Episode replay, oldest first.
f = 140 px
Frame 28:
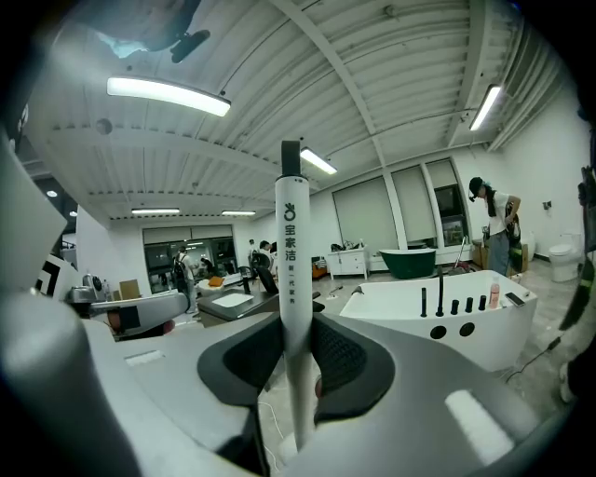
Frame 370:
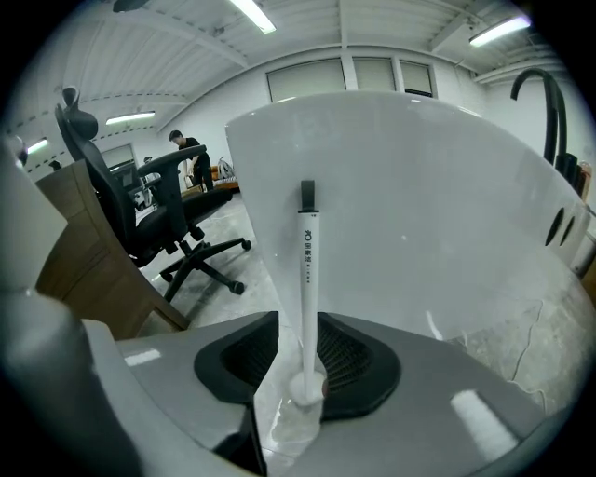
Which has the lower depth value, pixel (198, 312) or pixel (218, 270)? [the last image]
Pixel (198, 312) is the nearer one.
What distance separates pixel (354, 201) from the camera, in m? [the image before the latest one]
Looks like 3.63 meters.
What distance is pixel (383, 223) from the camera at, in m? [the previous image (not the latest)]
Somewhere near 3.23 meters.
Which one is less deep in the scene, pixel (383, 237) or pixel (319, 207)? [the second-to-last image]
That would be pixel (383, 237).
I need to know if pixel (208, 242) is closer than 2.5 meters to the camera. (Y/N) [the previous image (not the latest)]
N
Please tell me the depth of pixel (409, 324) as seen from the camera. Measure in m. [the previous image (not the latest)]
0.62 meters or so.
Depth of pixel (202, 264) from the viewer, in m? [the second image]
Maybe 0.63 meters.
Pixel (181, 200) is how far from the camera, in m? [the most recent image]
It's 0.38 meters away.
